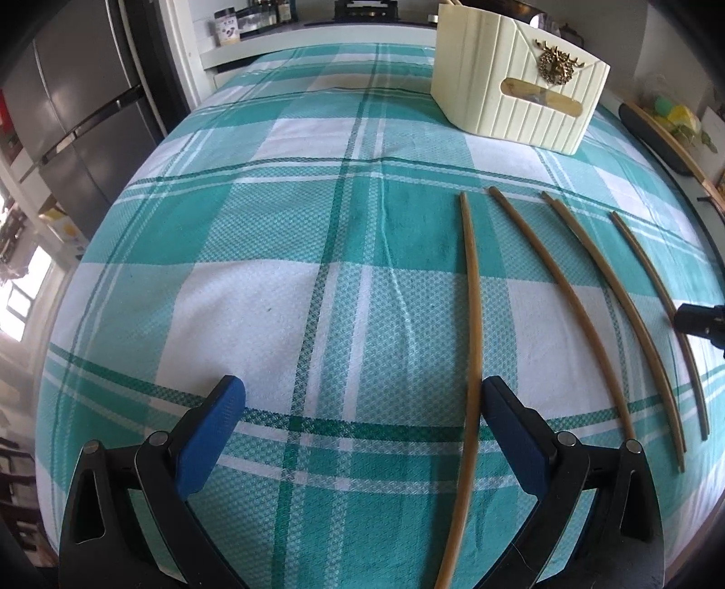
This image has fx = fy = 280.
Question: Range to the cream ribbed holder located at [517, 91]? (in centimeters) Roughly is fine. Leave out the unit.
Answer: 16

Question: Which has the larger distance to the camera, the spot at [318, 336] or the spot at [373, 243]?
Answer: spot at [373, 243]

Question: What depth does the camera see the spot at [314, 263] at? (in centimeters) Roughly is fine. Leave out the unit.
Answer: 14

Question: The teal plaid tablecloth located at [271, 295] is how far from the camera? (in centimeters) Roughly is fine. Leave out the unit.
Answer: 13

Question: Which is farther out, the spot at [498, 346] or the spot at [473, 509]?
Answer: spot at [498, 346]

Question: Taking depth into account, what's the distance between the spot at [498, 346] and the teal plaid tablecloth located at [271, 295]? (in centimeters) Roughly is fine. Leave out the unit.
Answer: 11

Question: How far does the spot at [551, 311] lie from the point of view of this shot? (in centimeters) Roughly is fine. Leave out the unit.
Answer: 13

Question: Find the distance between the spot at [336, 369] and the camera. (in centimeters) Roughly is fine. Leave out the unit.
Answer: 12

